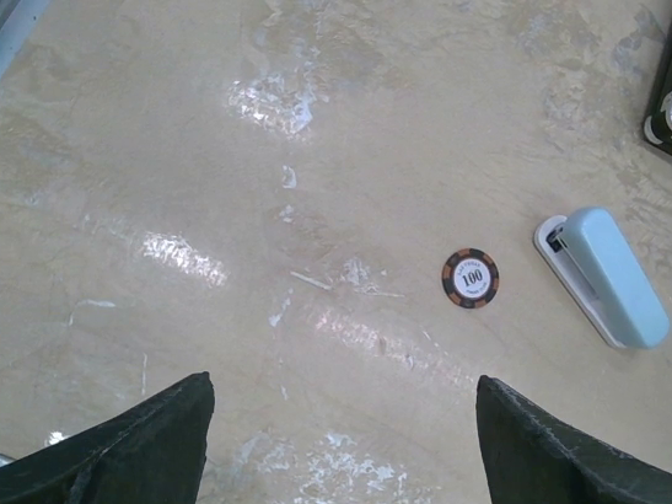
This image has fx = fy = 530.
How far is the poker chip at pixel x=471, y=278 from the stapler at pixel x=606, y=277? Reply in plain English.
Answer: That's roughly 0.083 meters.
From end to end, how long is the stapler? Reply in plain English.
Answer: Maybe 0.103 meters.
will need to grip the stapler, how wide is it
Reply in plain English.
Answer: It's about 0.048 meters across.
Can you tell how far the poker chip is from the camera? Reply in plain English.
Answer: I'd estimate 0.350 meters.
